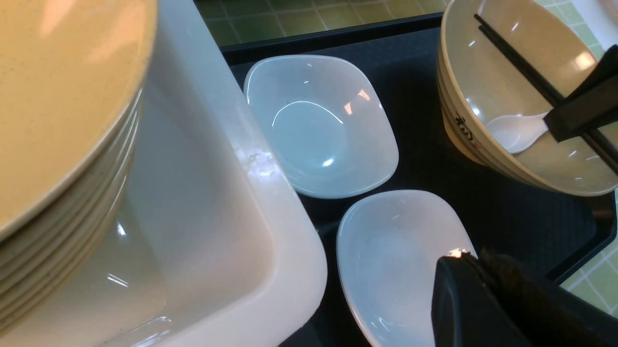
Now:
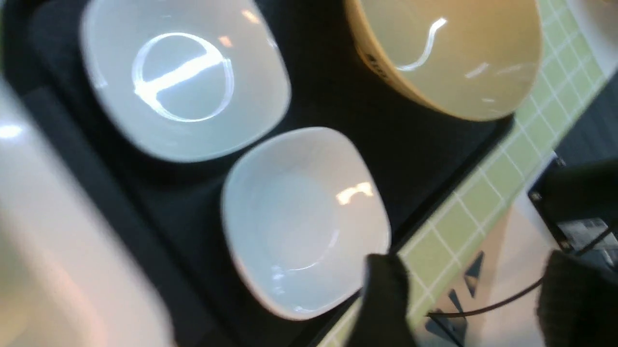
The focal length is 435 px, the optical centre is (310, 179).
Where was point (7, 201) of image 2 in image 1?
[220, 134]
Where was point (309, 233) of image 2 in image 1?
[409, 289]
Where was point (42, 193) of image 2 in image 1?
[244, 134]
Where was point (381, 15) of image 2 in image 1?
[478, 112]
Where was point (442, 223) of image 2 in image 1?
hidden
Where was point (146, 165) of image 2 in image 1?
hidden
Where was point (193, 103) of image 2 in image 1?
[313, 156]
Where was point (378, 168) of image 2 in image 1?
[477, 243]
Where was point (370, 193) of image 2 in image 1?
hidden
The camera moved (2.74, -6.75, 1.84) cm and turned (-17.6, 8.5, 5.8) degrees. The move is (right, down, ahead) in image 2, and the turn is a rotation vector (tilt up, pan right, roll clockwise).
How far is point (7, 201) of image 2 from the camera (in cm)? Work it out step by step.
In image 1: (220, 134)
Lens distortion: small
Corrected for the turn = (220, 134) rotated by (17.6, -8.5, -5.8) degrees = (127, -1)
Disparity in y = -1 - 201 = -202 px
Pixels from centre = -1 - 179 = -180 px
Depth = (focal length · move down - pixels from centre · move ahead) / disparity = (435 · (-6.75) - (-180) · 1.84) / (-202) = (-2936.25 - (-331.2)) / (-202) = -2605.05 / (-202) = 12.9 cm
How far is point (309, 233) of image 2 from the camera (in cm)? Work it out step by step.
In image 1: (409, 289)
Lens distortion: small
Corrected for the turn = (409, 289) rotated by (17.6, -8.5, -5.8) degrees = (344, 145)
Disparity in y = 145 - 233 = -88 px
Pixels from centre = 145 - 179 = -34 px
Depth = (focal length · move down - pixels from centre · move ahead) / disparity = (435 · (-6.75) - (-34) · 1.84) / (-88) = (-2936.25 - (-62.56)) / (-88) = -2873.69 / (-88) = 32.7 cm
